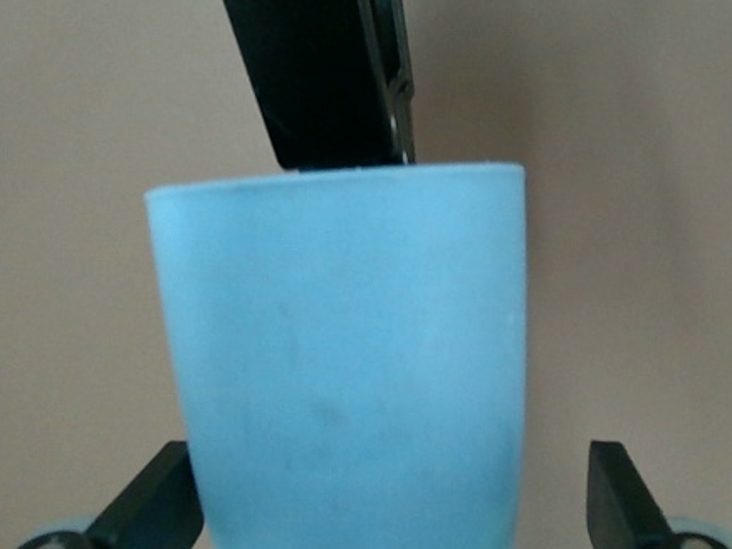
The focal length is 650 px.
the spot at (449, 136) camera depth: 17.6 inches.
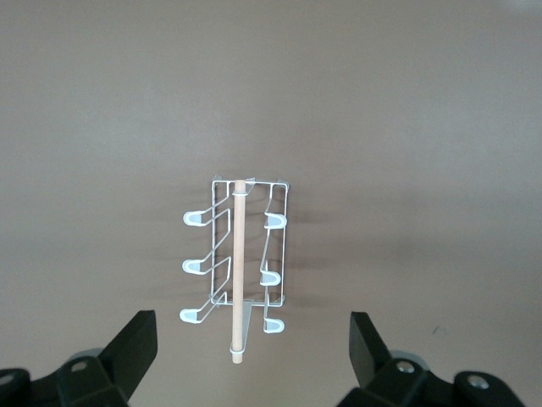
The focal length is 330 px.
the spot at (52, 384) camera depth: 4.1 inches.
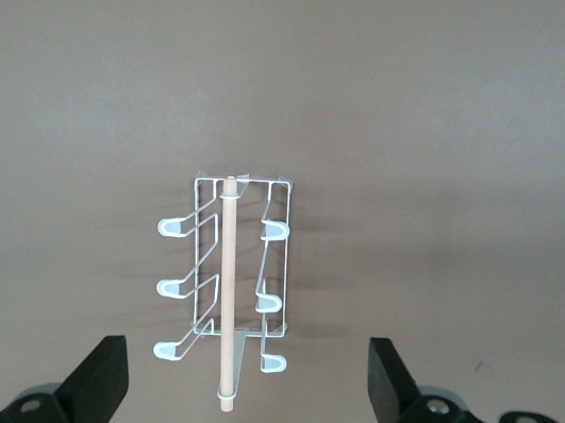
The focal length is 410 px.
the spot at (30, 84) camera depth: 21.8 inches.
